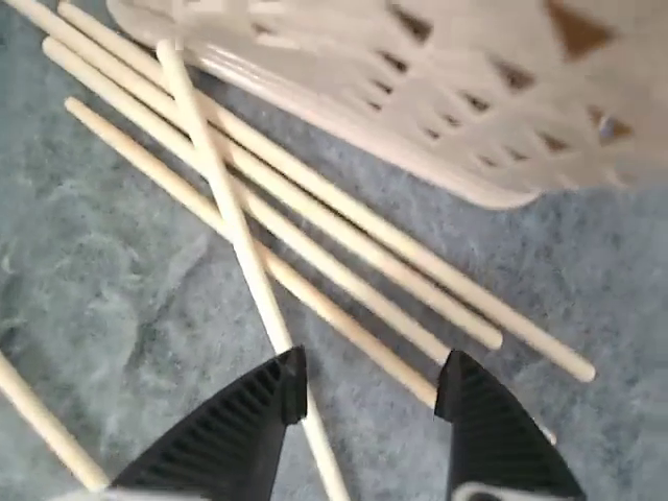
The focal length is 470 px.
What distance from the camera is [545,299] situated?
0.146 m

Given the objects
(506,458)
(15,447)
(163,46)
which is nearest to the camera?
(506,458)

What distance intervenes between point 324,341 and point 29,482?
0.105 metres

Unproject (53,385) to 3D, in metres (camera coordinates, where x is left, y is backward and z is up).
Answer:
(0.088, -0.143, -0.041)

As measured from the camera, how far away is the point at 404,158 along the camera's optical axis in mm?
131

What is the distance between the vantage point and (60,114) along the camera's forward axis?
0.128 meters

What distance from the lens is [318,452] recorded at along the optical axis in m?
0.147

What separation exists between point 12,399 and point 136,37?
0.367 feet

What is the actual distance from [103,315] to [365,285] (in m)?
0.078

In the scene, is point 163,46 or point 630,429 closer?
point 163,46

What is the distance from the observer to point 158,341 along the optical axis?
0.142 meters

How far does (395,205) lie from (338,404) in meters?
0.066

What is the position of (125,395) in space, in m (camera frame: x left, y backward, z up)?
(0.067, -0.145, -0.044)

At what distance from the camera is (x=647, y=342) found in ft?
0.498

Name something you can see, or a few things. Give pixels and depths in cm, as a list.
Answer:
- others [235,235]: 12.9 cm

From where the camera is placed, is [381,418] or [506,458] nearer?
[506,458]

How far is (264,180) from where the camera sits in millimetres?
131

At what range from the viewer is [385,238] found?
0.137 metres
